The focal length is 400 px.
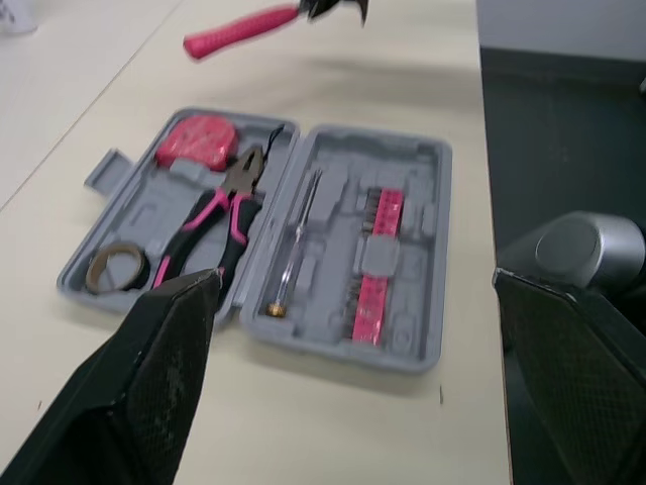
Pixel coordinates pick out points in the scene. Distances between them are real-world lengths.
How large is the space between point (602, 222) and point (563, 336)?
346 millimetres

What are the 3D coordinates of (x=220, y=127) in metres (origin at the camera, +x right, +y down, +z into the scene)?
(-0.089, -0.098, 0.342)

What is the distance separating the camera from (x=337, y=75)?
0.423 meters

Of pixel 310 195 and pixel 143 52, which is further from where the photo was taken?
pixel 143 52

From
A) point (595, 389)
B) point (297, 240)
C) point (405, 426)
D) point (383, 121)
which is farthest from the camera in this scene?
point (383, 121)

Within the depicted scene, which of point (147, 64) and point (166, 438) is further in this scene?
point (147, 64)

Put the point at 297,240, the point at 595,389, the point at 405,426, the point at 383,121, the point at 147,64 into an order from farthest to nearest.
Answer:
the point at 147,64
the point at 383,121
the point at 297,240
the point at 405,426
the point at 595,389

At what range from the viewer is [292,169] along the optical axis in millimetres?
310

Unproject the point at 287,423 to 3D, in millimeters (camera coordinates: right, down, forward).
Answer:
(-21, 101, 221)

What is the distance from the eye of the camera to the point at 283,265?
265 millimetres

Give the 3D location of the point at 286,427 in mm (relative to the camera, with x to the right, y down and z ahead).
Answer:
(-21, 103, 220)

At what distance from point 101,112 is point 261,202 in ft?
0.733

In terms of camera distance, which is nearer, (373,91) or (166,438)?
(166,438)

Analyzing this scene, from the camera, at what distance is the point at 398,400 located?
22.8cm

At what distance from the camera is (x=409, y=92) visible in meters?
0.403

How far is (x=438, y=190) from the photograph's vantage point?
0.973ft

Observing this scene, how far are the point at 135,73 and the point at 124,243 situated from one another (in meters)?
0.256

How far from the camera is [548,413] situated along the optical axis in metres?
0.078

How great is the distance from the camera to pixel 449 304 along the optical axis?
0.264 meters

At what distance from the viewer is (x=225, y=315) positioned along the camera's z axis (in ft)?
0.780

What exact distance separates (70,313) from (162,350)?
247 mm

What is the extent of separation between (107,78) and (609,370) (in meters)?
0.508

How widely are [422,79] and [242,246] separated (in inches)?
10.82
